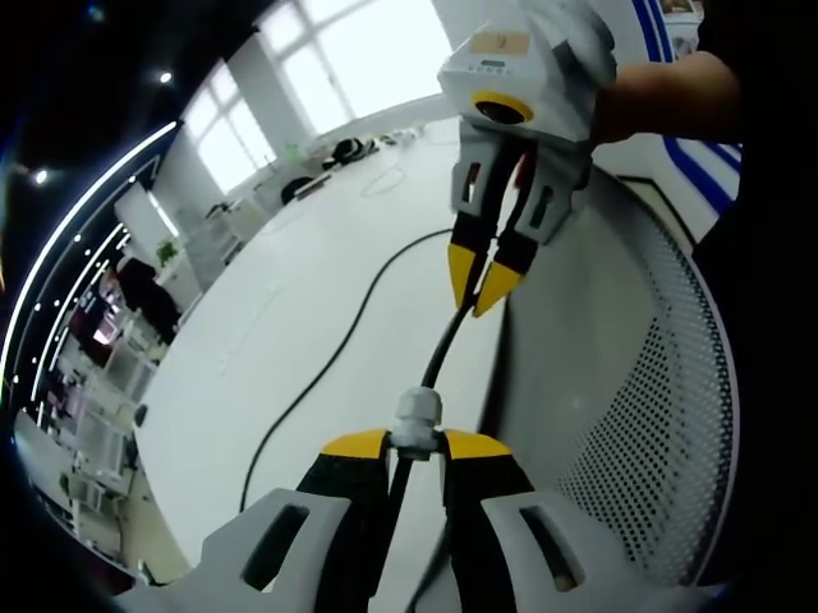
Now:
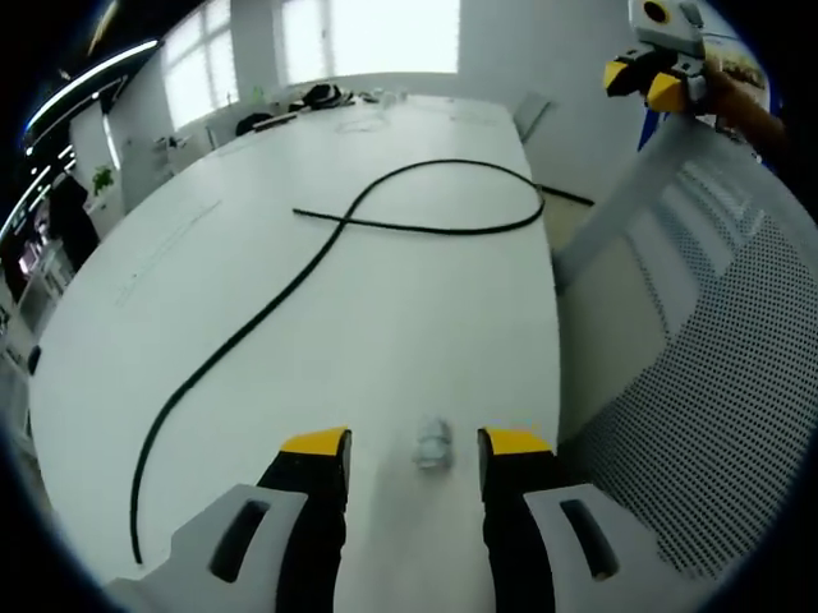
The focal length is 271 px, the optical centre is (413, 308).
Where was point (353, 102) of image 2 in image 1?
[377, 149]
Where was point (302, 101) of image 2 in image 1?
[332, 158]
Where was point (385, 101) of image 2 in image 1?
[403, 142]
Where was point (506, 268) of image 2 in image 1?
[468, 324]
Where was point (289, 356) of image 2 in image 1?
[336, 399]
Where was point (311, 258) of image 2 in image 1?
[346, 335]
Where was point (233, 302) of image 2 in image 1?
[304, 368]
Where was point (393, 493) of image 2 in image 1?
hidden
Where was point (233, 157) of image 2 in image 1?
[284, 234]
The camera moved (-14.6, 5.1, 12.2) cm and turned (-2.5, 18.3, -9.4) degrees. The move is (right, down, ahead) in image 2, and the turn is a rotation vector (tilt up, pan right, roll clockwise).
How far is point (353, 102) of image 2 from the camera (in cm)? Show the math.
Match in image 1: (377, 149)
Lens distortion: too large to triangulate
Depth ~ 111.8 cm
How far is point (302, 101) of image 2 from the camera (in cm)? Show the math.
Match in image 1: (332, 158)
Lens distortion: too large to triangulate
Depth ~ 108.1 cm
